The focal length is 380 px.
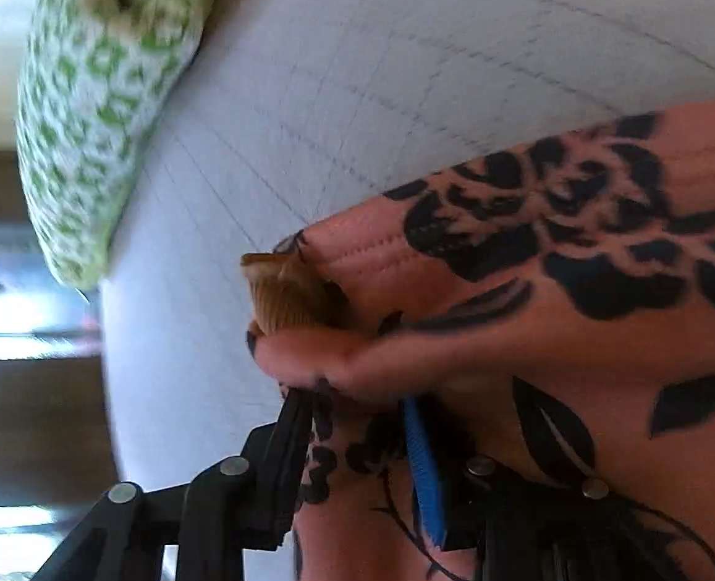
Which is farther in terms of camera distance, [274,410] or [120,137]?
[120,137]

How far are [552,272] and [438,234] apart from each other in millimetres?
35

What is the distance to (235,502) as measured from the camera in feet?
0.211

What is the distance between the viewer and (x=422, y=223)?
95mm

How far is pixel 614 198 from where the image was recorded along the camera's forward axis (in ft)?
0.220

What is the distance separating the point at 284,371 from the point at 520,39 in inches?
4.96

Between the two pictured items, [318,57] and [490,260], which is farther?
[318,57]

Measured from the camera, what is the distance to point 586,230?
0.070m

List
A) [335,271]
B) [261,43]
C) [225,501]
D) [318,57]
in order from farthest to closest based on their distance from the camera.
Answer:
[261,43], [318,57], [335,271], [225,501]

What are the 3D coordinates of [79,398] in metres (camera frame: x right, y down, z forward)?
(-0.740, 0.288, 0.788)

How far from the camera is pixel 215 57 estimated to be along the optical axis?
0.261m

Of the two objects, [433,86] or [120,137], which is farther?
[120,137]

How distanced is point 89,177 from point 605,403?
1.506 feet

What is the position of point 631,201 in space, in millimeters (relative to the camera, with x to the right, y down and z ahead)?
(58, -19, 64)

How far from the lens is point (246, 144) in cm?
20.4

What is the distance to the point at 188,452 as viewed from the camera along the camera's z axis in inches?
10.21

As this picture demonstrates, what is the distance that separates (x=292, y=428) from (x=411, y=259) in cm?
5.2

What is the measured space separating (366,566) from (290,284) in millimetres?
92

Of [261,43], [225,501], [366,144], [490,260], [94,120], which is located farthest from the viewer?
[94,120]

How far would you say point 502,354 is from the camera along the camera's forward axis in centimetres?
6.9

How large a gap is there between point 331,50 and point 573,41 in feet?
0.372

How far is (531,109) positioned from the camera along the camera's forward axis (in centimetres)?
9.4

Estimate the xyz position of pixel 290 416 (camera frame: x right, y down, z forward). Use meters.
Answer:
(-0.017, 0.032, 0.092)
